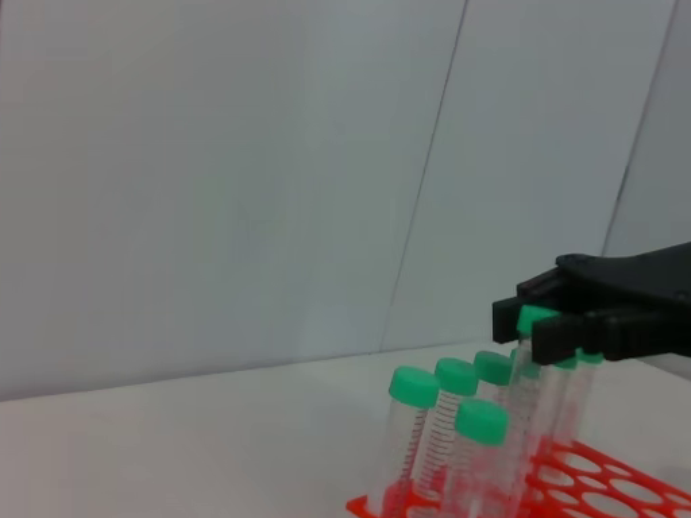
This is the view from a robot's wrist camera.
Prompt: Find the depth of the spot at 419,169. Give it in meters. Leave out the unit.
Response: 0.728

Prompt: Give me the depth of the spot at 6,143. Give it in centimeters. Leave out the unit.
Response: 46.7

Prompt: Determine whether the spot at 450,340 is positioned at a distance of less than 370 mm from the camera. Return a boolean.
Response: false

